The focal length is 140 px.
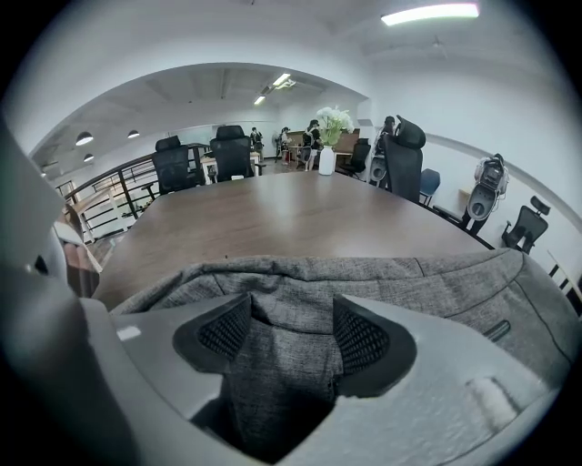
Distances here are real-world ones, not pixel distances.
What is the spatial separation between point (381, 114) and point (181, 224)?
3767mm

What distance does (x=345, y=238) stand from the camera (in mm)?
205

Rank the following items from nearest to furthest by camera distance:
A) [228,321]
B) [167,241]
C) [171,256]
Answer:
[228,321]
[171,256]
[167,241]

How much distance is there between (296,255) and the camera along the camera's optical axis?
17.7cm

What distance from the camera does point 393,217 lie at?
10.43 inches

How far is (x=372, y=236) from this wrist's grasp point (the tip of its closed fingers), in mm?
181

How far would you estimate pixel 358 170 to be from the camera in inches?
115.60

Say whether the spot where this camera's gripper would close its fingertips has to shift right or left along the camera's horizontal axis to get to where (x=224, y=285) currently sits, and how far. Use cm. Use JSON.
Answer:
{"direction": "left", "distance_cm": 5.2}

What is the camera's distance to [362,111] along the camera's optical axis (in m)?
2.378

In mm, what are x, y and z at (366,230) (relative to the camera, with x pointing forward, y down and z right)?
(223, 8, 132)

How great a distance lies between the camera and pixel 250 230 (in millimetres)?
224

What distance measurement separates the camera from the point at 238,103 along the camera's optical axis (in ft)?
12.249

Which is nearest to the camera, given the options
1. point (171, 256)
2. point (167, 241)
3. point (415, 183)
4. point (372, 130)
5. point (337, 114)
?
point (171, 256)

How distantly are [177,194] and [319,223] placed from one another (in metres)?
0.505

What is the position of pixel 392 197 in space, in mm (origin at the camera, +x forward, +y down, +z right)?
(379, -92, 328)

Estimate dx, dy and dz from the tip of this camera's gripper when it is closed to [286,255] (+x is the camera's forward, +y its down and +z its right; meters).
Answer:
(0.070, -0.015, 0.002)

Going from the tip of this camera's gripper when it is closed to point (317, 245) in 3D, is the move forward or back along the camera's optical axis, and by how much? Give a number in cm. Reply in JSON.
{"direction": "forward", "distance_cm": 8.8}

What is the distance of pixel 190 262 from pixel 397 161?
97.2 centimetres

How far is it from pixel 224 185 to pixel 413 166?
108.7 centimetres

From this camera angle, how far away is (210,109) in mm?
3459

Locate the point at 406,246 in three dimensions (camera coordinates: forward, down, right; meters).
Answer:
(0.185, 0.033, 0.191)

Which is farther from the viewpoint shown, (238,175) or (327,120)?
(238,175)

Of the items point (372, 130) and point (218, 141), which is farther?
point (372, 130)

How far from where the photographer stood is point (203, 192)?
40.7 cm

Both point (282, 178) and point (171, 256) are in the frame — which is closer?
point (171, 256)

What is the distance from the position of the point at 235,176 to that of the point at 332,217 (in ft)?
5.066

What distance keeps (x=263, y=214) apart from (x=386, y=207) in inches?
12.00
